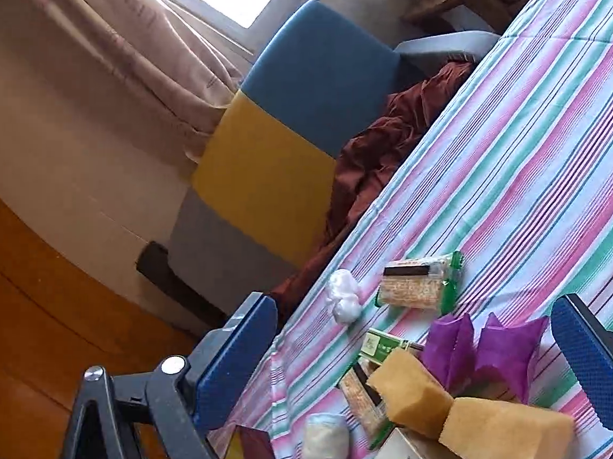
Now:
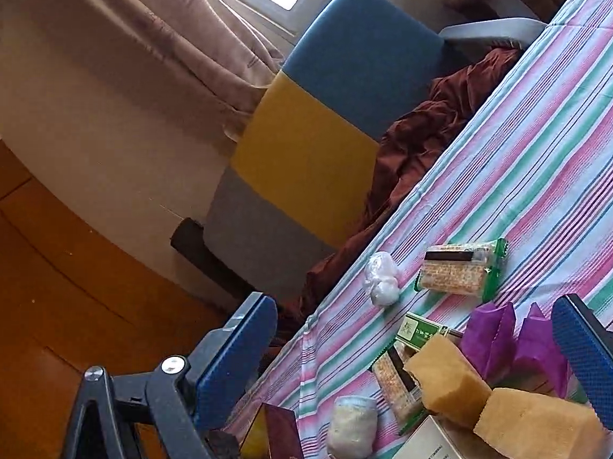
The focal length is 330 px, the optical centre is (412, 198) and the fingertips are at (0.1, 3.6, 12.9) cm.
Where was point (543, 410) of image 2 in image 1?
[507, 417]
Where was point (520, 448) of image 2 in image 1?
[486, 454]
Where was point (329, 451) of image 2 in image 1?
out of view
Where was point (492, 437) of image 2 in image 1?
[458, 445]
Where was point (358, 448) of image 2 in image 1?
out of view
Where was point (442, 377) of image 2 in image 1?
[404, 390]
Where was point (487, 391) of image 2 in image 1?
[450, 401]
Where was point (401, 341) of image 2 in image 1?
[365, 357]
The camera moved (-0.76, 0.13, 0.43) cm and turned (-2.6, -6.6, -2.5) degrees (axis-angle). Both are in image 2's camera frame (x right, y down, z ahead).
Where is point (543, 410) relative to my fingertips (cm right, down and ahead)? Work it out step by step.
Same point in image 1: (507, 417)
Lens distortion: too large to triangulate
Depth: about 12.5 cm
Right of the camera: about 6.3 cm
Down from the camera: about 10.2 cm
From the fingertips = (right, down, depth) - fingertips = (6.3, 10.2, 12.5) - (0.1, 3.6, 12.9) = (6.2, 6.6, -0.4) cm
Would the fingertips close on that exact spot? no
